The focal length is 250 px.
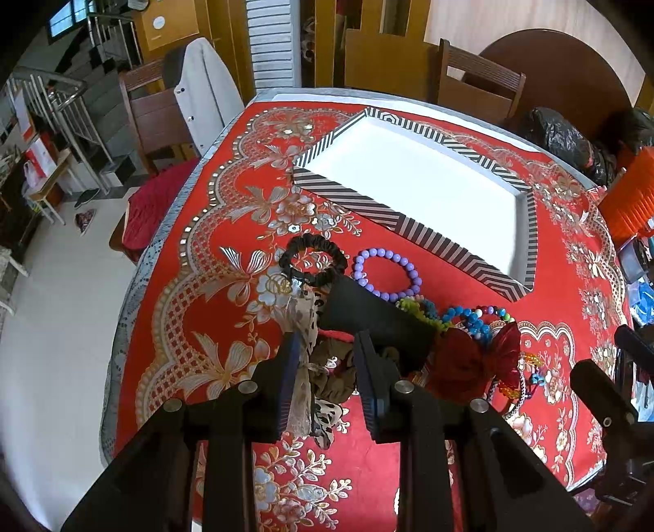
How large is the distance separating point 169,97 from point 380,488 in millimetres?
1139

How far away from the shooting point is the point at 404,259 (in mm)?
265

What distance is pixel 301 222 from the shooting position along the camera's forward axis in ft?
0.964

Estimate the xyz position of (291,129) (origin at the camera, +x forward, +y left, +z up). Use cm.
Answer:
(39.6, 6.6, 26.3)

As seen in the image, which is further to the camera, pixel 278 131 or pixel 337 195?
pixel 278 131

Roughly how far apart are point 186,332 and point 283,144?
0.318 m

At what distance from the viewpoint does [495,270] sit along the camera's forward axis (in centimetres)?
23.1

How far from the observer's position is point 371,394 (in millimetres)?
75

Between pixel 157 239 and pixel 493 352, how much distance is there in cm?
41.9

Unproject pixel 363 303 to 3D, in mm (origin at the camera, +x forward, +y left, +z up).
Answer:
(213, -30, -25)

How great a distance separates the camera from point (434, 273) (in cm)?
26.7

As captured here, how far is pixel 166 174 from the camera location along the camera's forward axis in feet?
2.658

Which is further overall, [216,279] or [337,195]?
[337,195]

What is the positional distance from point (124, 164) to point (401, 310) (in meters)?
2.255

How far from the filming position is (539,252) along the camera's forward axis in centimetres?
29.1

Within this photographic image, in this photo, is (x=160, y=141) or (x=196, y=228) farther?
(x=160, y=141)

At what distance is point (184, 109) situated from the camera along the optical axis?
650mm
